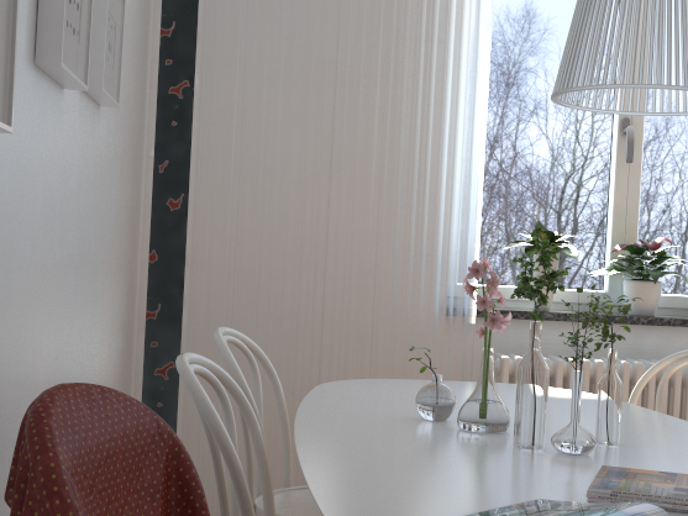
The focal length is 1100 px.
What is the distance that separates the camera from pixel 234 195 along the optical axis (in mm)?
3875

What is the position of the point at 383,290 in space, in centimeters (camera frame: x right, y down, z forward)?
(14, 12, 392)

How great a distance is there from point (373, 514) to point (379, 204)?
2548 millimetres

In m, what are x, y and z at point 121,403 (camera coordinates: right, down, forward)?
(-0.30, 0.19, 1.49)

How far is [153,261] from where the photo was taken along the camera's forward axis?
3.94 m

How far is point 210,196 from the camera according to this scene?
390cm

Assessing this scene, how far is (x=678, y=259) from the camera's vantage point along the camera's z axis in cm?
415

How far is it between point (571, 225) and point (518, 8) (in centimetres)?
88

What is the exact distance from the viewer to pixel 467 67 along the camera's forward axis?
3936 mm

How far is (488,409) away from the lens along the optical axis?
83.7 inches

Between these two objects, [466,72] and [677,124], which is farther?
[677,124]

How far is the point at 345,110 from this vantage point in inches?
154

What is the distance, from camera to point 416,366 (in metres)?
3.96

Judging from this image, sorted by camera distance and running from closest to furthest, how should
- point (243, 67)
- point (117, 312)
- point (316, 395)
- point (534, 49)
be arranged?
point (316, 395)
point (117, 312)
point (243, 67)
point (534, 49)

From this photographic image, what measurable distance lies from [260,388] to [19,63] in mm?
1150

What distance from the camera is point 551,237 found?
13.2ft

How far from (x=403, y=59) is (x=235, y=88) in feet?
1.99

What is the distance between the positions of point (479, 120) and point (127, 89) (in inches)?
51.0

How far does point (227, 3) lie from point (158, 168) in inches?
24.7

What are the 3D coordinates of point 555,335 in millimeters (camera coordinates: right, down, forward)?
(793, 290, 4061)

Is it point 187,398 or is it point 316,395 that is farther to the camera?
point 187,398

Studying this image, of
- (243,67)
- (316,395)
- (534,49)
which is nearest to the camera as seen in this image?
(316,395)
